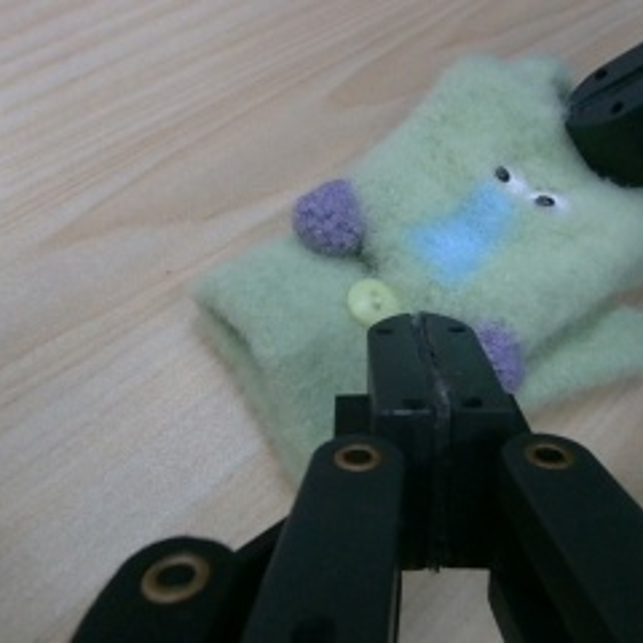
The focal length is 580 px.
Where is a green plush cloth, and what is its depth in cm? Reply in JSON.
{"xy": [494, 237], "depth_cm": 12.7}
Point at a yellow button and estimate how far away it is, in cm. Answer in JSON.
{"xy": [371, 301], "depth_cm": 11.6}
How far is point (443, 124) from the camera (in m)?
0.138
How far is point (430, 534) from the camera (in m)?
0.075
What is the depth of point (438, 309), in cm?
11.6
